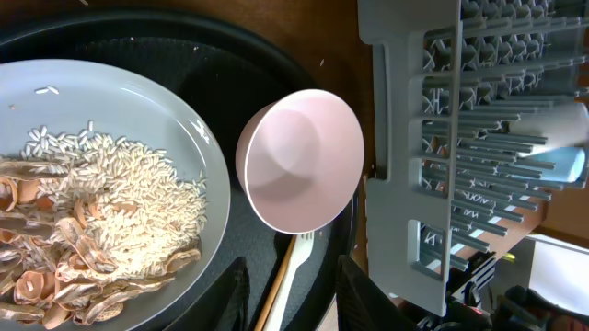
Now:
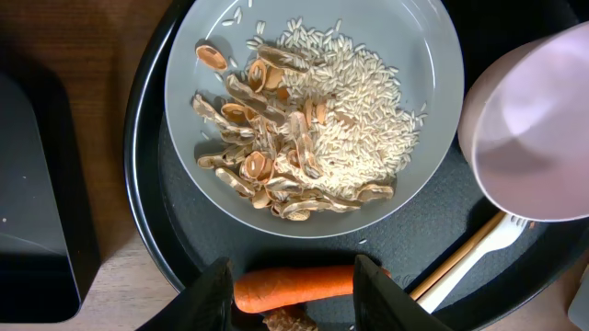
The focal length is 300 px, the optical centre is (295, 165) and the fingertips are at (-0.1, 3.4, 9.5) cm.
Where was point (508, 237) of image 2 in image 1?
[306, 250]
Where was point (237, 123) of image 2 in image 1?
out of view
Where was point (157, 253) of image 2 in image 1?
out of view
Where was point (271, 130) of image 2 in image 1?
[40, 243]
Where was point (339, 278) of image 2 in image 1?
out of view
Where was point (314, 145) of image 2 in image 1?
[99, 242]
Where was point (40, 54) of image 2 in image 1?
out of view
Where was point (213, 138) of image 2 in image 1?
out of view
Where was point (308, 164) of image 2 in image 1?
[99, 261]
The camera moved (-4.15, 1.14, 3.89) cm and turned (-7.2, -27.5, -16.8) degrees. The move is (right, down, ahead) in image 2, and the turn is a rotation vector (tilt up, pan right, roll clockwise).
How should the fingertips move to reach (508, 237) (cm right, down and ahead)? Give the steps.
Same point in image 1: (306, 250)
Lens distortion: small
Without the rotation = (306, 250) rotated by (7.2, 27.5, 16.8) degrees = (436, 240)
Shift in x = 436 − 508 = -72 px
Pixels from centre = 436 − 295 = 141 px
Depth = (focal length × move right − pixels from centre × move ahead) ÷ shift = (300 × (-4.15) − 141 × 3.89) ÷ (-72) = (-1245 − 548.49) ÷ (-72) = -1793.49 ÷ (-72) = 24.9 cm
Right of the camera ≈ 18.0 cm
Down from the camera ≈ 6.1 cm
From the fingertips = (right, down, depth) − fingertips = (18.0, 6.1, 24.9) − (-0.1, 3.4, 9.5) = (18.1, 2.7, 15.4) cm
Between the fingers? no
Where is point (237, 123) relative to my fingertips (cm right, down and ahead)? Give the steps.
Same point in image 1: out of view, so can't triangulate
Estimated depth ≈ 19.7 cm
Right of the camera = (x − centre x) × depth ÷ focal length = (237 − 295) × 19.7 ÷ 300 = -3.8 cm
Down from the camera = (y − centre y) × depth ÷ focal length = (123 − 165) × 19.7 ÷ 300 = -2.8 cm
From the fingertips = (right, down, depth) − fingertips = (-3.8, -2.8, 19.7) − (-0.1, 3.4, 9.5) = (-3.7, -6.2, 10.2) cm
Between the fingers? no
